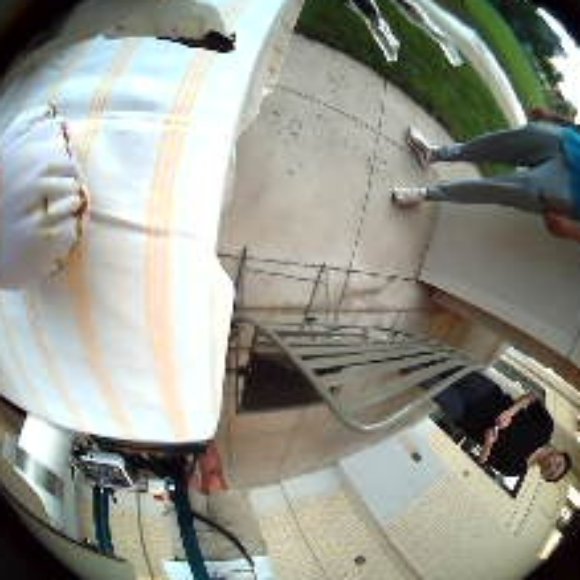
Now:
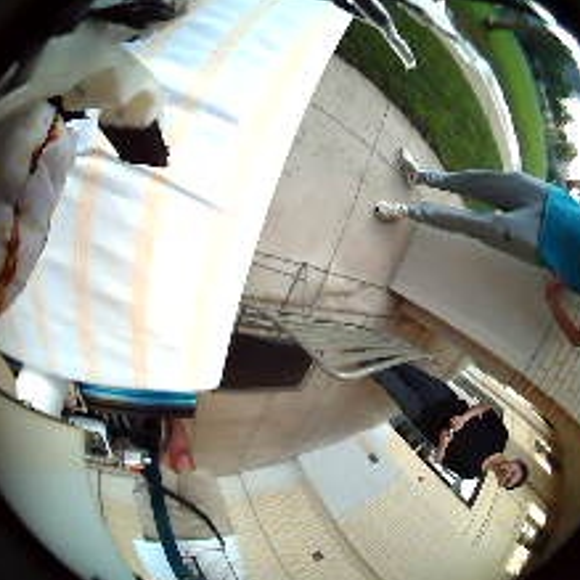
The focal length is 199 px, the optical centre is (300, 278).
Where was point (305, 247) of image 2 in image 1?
[322, 248]
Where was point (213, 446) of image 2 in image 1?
[249, 459]
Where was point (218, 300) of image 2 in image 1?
[179, 349]
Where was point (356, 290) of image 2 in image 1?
[382, 285]
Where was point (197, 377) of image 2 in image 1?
[185, 431]
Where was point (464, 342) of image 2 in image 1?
[503, 328]
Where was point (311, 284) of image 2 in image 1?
[333, 286]
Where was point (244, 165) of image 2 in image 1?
[170, 159]
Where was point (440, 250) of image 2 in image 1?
[468, 230]
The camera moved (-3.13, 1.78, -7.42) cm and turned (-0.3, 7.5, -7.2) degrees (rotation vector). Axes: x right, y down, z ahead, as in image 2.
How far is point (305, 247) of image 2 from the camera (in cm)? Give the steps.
In image 1: (322, 248)
Lens distortion: small
Corrected for the turn = (322, 248) rotated by (0.3, -7.5, 7.2) degrees = (300, 248)
Parallax in x = 300 − 305 = -5 px, too small to triangulate
Estimated depth ≈ 106.1 cm
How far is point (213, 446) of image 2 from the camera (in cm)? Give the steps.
In image 1: (249, 459)
Lens distortion: too large to triangulate
Estimated depth ≈ 136.8 cm
